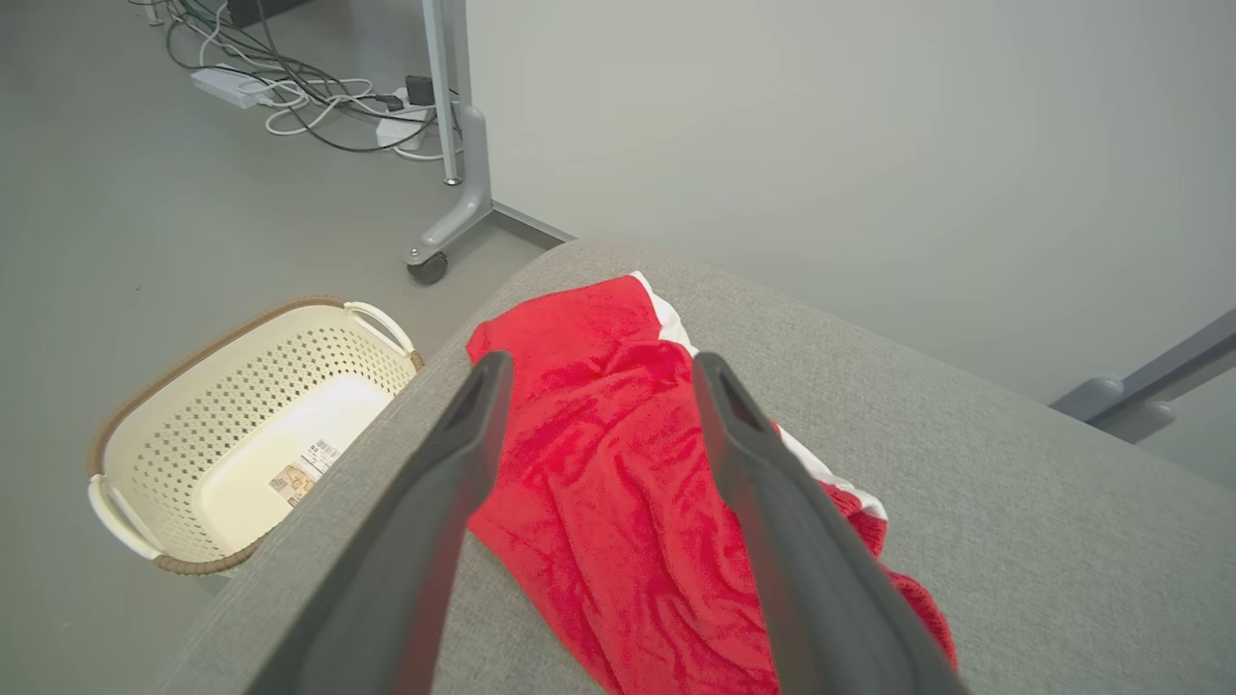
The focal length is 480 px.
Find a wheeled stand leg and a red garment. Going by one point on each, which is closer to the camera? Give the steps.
Wheeled stand leg: pixel (427, 254), depth ≈ 81.7 cm
Red garment: pixel (606, 524), depth ≈ 22.3 cm
Depths: 22.3 < 81.7
Closer to the camera: red garment
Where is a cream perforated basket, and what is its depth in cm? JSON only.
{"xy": [267, 402], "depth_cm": 59.5}
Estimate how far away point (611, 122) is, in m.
0.659
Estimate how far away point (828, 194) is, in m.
0.583
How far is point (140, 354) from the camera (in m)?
0.734
